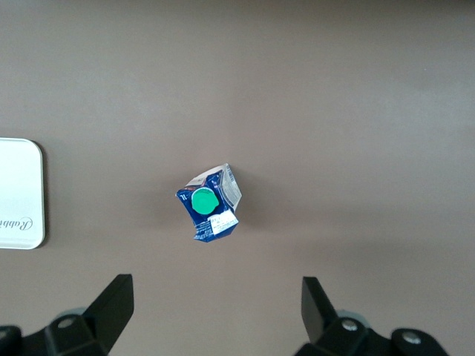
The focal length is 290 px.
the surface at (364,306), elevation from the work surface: 0.0 inches
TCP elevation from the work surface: 15.8 inches
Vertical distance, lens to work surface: 21.9 inches
